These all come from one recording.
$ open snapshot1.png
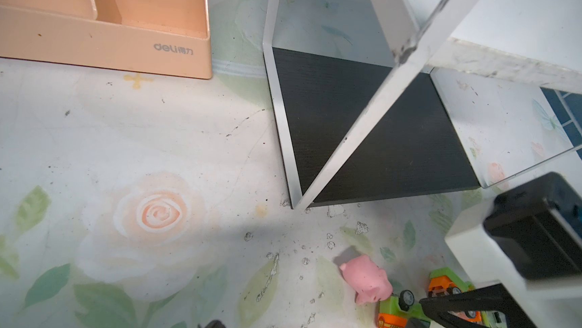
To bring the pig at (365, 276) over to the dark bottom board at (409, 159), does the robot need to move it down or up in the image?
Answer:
up
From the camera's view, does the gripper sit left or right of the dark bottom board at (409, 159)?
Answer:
left
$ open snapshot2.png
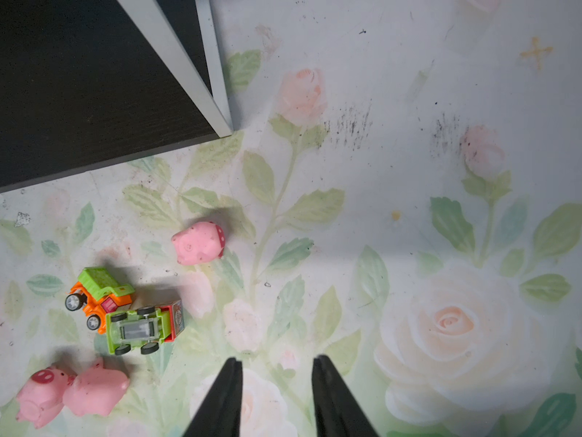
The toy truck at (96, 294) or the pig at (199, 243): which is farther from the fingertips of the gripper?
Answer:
toy truck
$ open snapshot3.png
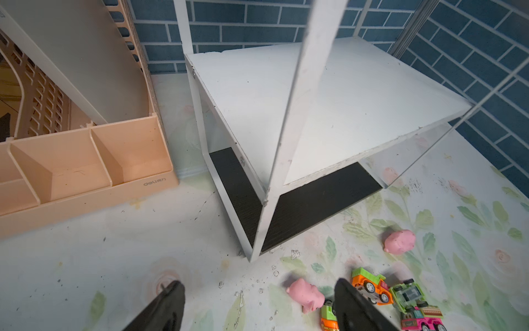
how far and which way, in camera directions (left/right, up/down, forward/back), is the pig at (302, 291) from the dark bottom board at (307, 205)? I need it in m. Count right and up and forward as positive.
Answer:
-0.028, -0.096, -0.078
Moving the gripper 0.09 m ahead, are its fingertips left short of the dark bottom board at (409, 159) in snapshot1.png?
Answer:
Yes
